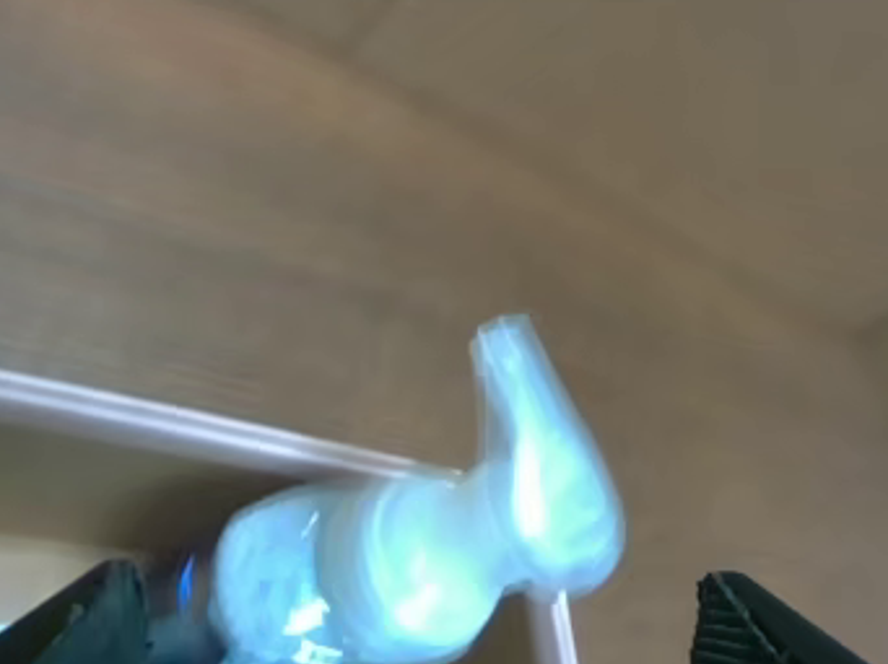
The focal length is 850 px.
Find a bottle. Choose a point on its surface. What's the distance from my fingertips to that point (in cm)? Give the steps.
Where the fingertips would meet: pixel (419, 604), depth ≈ 9.5 cm
Bottle: pixel (364, 566), depth ≈ 18.6 cm
Forward = object depth - fingertip depth = 18.6 - 9.5 = 9.1 cm
Right of the fingertips ≈ -1.3 cm
Down from the fingertips ≈ 2.4 cm
Total distance = √(forward² + right² + down²) = √(9.1² + (-1.3)² + 2.4²) = 9.5 cm
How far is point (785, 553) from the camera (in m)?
0.57
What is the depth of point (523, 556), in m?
0.17
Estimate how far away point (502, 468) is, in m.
0.17
